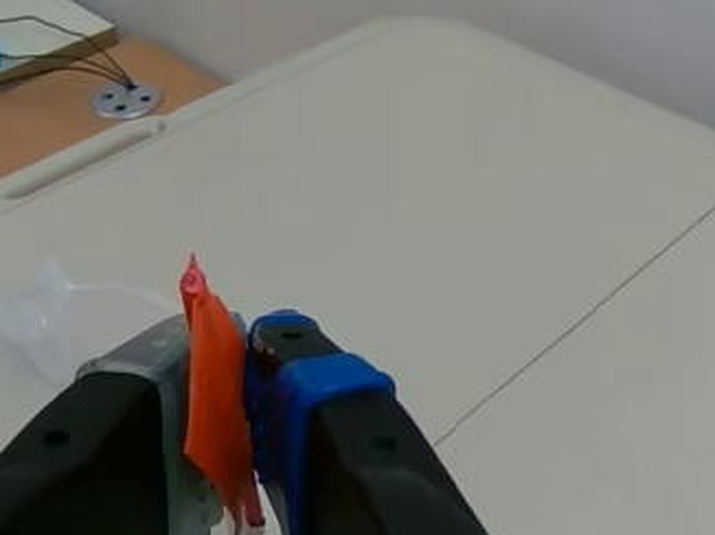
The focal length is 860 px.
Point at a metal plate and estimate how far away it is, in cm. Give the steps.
Location: (112, 101)
Opposite edges: (91, 101), (161, 101)
Apparent size = 161 - 91 = 70 px
True size ≈ 7.7 cm
Depth = focal length · true size / apparent size = 860 · 7.7 / 70 = 94.6 cm
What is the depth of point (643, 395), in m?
0.362
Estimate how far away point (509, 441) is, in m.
0.348
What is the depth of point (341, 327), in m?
0.394
